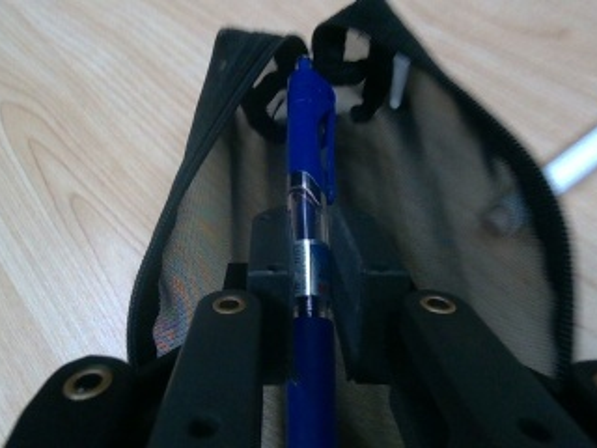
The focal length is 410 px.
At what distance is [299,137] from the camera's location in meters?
0.126

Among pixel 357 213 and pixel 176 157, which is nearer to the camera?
pixel 357 213

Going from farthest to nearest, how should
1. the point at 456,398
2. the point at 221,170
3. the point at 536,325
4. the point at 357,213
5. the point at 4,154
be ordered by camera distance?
the point at 4,154, the point at 221,170, the point at 536,325, the point at 357,213, the point at 456,398

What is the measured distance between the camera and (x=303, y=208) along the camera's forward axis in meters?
0.110

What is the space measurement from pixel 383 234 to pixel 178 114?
0.154 meters

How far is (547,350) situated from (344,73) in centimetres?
12.8

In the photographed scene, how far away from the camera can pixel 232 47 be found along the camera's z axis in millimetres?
136

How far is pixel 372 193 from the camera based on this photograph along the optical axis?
18.0cm

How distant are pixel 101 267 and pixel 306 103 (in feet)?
0.390

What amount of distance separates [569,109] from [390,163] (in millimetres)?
81

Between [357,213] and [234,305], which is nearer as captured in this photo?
[234,305]

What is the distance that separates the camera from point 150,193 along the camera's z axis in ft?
0.631

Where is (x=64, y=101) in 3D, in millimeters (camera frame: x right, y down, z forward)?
(-133, -70, 221)

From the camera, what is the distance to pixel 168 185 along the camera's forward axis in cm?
19.3

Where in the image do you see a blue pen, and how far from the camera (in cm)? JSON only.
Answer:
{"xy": [308, 176], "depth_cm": 11.7}

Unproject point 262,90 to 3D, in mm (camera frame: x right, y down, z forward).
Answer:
(-16, -57, 171)

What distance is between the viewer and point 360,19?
0.128 metres

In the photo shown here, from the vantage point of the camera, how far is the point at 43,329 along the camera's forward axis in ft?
0.564
